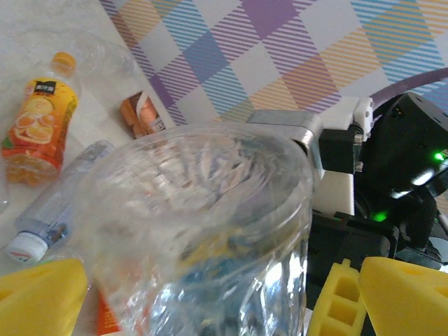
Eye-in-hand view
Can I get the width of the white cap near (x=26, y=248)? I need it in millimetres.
33

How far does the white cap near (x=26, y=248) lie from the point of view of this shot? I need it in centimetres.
26.6

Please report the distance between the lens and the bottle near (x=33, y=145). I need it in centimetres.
29.1

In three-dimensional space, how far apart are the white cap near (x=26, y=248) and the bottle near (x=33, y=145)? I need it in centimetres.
10.7

